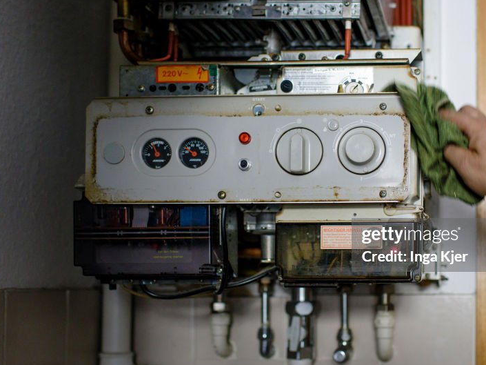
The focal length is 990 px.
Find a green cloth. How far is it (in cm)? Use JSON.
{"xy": [435, 139], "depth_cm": 112.3}
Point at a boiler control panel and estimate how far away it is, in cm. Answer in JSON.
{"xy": [249, 150], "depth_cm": 111.9}
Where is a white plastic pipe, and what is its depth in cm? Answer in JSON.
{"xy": [384, 334], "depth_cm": 139.9}
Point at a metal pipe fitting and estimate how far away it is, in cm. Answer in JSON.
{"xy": [265, 320], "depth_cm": 141.4}
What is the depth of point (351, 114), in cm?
111.5
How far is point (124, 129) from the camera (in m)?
1.139
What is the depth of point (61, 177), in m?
1.332
